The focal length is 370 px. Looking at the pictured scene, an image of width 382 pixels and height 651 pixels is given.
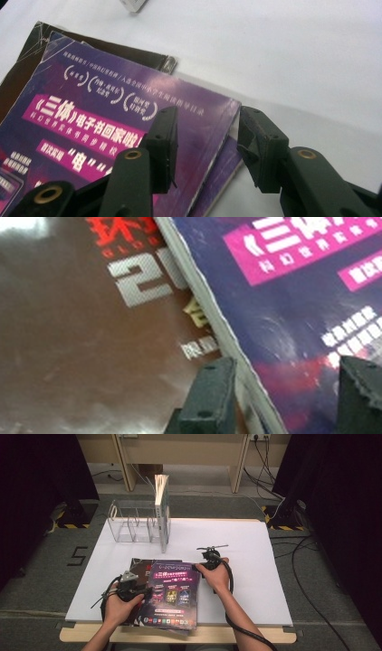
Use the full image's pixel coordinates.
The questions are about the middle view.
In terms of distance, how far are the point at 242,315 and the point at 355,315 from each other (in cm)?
4.0

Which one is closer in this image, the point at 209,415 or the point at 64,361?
the point at 209,415

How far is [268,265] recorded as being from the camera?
12.6cm

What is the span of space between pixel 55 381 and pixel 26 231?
2.67 inches

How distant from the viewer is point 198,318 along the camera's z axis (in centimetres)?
14.2

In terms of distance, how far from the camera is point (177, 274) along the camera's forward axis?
154 millimetres

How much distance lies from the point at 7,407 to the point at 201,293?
2.71 inches

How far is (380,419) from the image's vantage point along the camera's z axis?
6.4cm

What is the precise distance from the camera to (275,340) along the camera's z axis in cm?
10.6

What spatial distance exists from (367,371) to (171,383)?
67mm

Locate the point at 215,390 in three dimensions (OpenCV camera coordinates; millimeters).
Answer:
(5, 14, 79)

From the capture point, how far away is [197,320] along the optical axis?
0.466 feet

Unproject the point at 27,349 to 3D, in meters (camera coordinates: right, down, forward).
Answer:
(-0.053, 0.008, 0.133)

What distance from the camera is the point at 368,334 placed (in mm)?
112

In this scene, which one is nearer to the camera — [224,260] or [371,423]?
[371,423]

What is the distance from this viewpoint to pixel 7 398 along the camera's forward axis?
12.3 cm
